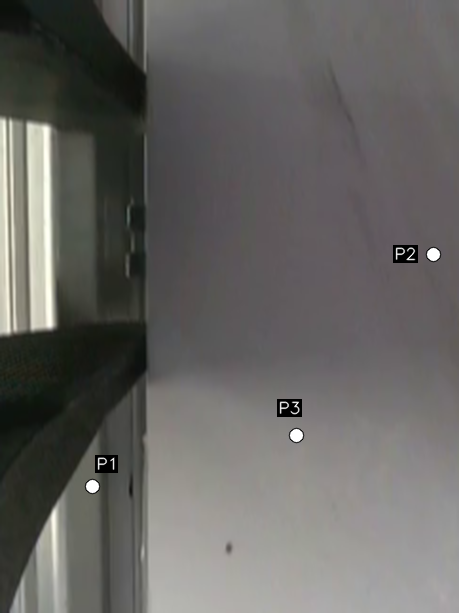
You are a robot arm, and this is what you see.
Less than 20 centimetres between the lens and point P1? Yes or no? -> Yes
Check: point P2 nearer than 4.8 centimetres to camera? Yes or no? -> No
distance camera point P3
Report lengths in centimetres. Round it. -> 10
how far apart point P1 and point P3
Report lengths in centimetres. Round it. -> 6
